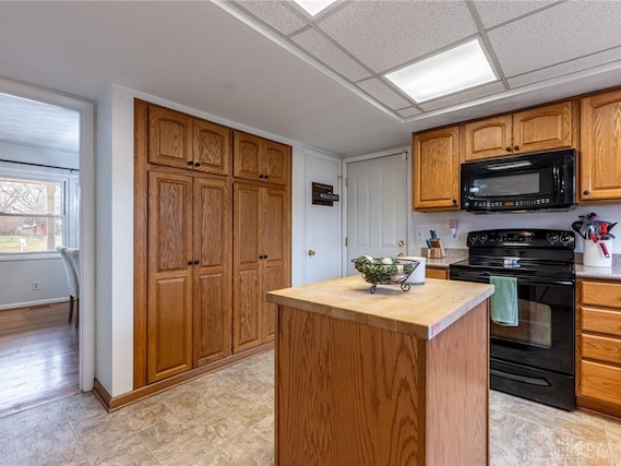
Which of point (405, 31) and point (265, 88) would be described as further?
point (265, 88)

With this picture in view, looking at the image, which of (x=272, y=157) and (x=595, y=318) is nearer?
(x=595, y=318)

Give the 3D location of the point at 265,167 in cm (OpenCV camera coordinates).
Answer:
(-45, -66, 312)

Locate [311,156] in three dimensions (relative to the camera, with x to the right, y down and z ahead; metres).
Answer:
(0.02, -0.91, 3.69)

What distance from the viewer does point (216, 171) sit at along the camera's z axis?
106 inches

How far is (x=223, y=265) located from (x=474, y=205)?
225cm

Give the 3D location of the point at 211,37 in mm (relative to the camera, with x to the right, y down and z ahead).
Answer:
(-511, -1011, 1614)

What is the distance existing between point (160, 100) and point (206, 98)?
34cm

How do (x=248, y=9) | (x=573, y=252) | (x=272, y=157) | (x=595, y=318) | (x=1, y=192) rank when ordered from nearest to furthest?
(x=248, y=9)
(x=595, y=318)
(x=573, y=252)
(x=272, y=157)
(x=1, y=192)

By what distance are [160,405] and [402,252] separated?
2.68 m

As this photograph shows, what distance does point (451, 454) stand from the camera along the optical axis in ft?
3.40

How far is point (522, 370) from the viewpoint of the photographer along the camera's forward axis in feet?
7.05

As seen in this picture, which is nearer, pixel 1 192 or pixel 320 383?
pixel 320 383

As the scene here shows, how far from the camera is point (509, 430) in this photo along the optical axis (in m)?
1.83

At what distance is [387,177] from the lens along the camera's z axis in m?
3.70

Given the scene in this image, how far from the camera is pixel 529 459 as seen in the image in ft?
5.18

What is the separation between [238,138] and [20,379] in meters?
2.64

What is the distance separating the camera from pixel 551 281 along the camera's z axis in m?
2.01

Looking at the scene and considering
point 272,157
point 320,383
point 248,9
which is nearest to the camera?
point 320,383

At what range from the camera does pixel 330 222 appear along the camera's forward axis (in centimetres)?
394

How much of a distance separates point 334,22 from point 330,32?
0.08 meters

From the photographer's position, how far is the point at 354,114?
2.62 meters

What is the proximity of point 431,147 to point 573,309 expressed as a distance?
1690 mm
